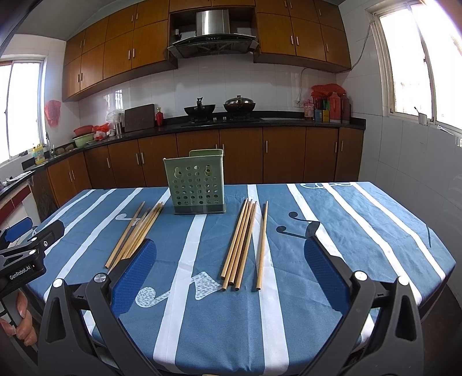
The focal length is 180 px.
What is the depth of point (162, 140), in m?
1.48
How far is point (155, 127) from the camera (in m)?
1.82
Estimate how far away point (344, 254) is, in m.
0.27
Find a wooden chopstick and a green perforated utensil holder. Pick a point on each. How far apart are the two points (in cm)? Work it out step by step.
Wooden chopstick: pixel (265, 216), depth ≈ 40.2 cm
Green perforated utensil holder: pixel (195, 178), depth ≈ 39.5 cm
Gap across the image ≈ 18.2 cm
Depth gap = 40.2 − 39.5 = 0.7 cm
Distance = √(gap across the image² + depth gap²) = √(18.2² + 0.7²) = 18.2 cm
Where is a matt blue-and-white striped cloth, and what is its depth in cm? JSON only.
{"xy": [190, 326], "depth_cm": 17.4}
